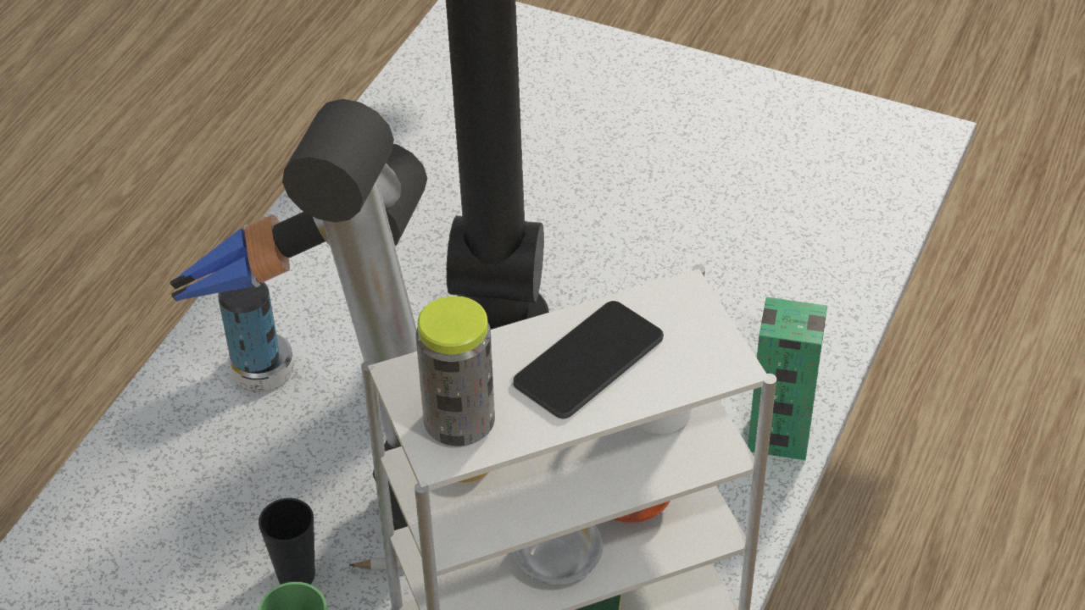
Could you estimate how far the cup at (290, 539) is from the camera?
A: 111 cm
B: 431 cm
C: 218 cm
C
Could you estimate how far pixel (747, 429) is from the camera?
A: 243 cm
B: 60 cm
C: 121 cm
A
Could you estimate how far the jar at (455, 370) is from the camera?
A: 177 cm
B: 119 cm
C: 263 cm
A
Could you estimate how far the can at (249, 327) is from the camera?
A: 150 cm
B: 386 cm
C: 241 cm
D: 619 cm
C
